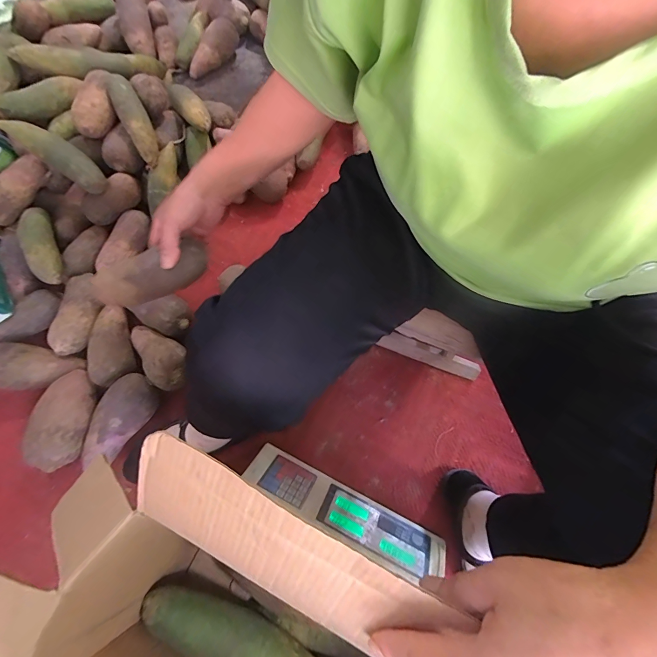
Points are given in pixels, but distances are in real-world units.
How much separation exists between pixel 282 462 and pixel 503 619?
0.472 m

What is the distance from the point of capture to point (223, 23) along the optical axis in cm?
97.9

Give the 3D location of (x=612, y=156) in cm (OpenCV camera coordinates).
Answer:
(14.6, -8.9, 18.0)

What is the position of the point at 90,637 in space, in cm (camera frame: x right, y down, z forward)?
(-19.8, 25.7, 29.1)

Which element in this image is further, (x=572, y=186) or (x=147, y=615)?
(x=147, y=615)

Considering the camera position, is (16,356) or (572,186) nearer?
(572,186)

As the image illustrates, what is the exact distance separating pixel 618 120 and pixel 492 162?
0.064 metres

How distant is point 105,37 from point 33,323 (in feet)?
2.763

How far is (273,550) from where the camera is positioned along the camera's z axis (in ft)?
0.728

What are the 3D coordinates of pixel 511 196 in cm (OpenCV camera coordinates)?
(12.0, -8.6, 22.9)

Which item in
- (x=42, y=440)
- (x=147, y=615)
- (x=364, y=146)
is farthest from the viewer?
(x=364, y=146)

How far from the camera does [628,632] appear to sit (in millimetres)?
141

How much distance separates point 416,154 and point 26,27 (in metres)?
1.166

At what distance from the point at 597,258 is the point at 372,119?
0.604 ft

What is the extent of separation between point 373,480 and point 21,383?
64.8 centimetres

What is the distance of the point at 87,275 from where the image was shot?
0.693 meters

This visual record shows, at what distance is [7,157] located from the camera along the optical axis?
705mm

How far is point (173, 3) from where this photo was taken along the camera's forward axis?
111.7 centimetres

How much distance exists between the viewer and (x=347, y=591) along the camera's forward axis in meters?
0.212

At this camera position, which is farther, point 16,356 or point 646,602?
point 16,356

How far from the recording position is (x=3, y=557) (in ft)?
1.845

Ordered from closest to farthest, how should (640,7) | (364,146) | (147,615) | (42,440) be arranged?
(640,7)
(147,615)
(42,440)
(364,146)

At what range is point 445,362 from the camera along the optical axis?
26.55 inches
